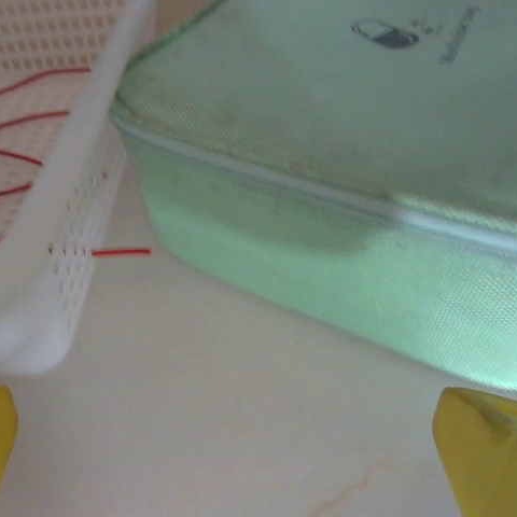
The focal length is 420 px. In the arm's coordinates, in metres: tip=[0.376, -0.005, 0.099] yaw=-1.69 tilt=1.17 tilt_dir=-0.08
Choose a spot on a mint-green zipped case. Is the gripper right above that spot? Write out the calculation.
Mint-green zipped case: pixel (361, 215)
Spot straight below the gripper: (243, 494)
Offset right in the image ≈ 0.043 m
Offset up in the image ≈ 0.064 m
Image right, in the arm's axes = (cos(yaw), sin(yaw)) = (cos(-1.69), sin(-1.69)) = (-0.119, -0.993)
Image up, in the arm's axes = (-sin(yaw), cos(yaw)) = (0.993, -0.119)
Move = offset right * image right + offset up * image up = 0.043 * (-0.119, -0.993) + 0.064 * (0.993, -0.119) = (0.058, -0.050) m
Goal = tip + move = (0.376, -0.005) + (0.058, -0.050) = (0.434, -0.055) m
Length of the move = sqrt(0.058^2 + (-0.050)^2) = 0.077 m
Lined up (within 0.02 m)? 0.077 >= 0.02, so no
